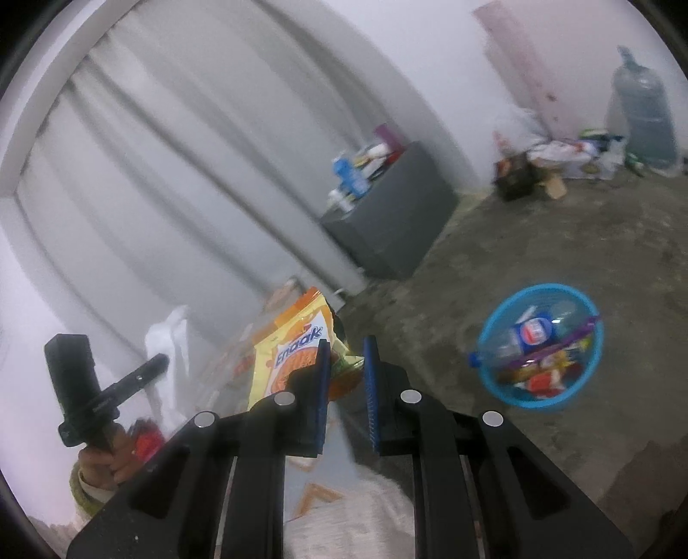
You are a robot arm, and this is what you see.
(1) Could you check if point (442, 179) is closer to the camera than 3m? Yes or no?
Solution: yes
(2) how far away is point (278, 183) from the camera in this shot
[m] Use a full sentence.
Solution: Point (278, 183) is at a depth of 1.159m.
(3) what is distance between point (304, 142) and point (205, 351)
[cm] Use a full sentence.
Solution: Taking depth into account, point (304, 142) and point (205, 351) are 128.3cm apart.
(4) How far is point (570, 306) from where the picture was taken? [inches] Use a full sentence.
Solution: From where the picture was taken, point (570, 306) is about 14.4in away.
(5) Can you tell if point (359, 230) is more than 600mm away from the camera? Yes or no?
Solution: yes
